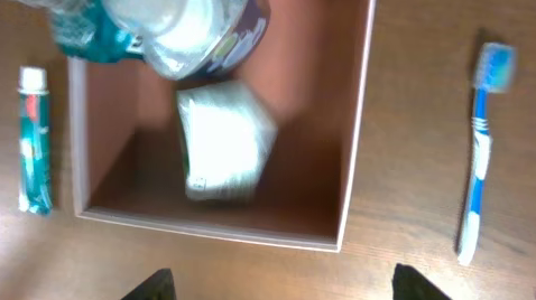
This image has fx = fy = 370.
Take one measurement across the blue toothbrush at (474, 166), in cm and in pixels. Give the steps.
Real span ≈ 17.8 cm
Edge pixels: (457, 247), (500, 43)
Span in the image = √((500 − 457)² + (247 − 43)²) = 208 px
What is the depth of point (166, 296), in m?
0.09
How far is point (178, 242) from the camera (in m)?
0.36
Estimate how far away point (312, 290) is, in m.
0.36
